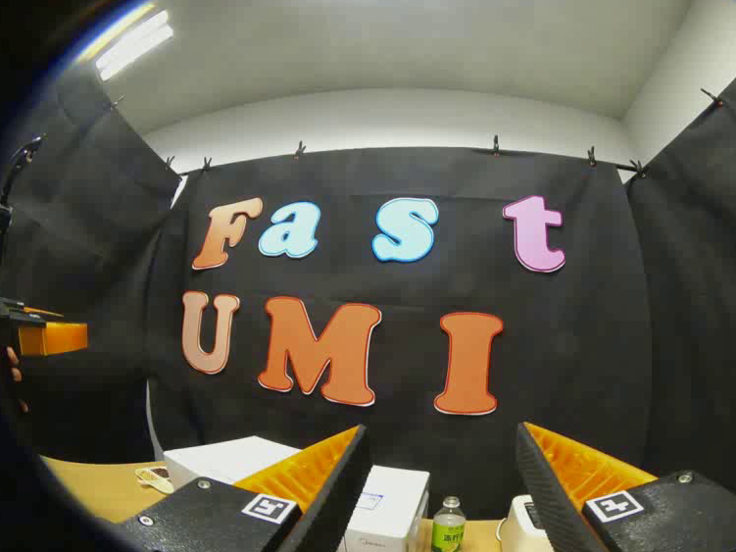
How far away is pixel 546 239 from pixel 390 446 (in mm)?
773

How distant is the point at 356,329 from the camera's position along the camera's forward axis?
80.5 centimetres

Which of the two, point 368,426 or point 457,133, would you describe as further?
point 457,133

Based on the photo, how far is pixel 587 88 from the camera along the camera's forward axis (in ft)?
4.551

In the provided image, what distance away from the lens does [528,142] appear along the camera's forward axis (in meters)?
1.543

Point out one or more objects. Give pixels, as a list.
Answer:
- small white appliance [526, 536]
- food [154, 479]
- green-labelled bottle [448, 528]
- white microwave [386, 528]

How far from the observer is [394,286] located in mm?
825

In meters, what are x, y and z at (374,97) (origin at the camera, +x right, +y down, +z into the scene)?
(-0.037, -1.426, 1.881)

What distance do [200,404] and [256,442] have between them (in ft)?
1.376

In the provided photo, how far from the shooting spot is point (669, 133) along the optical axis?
37.67 inches

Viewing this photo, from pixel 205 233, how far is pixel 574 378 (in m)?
1.354

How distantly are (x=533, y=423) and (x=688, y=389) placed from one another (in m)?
0.452

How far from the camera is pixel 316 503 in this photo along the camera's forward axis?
8.0 centimetres

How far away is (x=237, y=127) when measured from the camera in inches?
78.25

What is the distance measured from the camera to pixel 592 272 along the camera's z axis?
70.8cm

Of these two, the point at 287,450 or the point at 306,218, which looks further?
the point at 306,218

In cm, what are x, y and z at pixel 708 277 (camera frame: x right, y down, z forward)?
(86.9, -0.9, 44.1)

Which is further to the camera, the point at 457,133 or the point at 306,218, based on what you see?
the point at 457,133
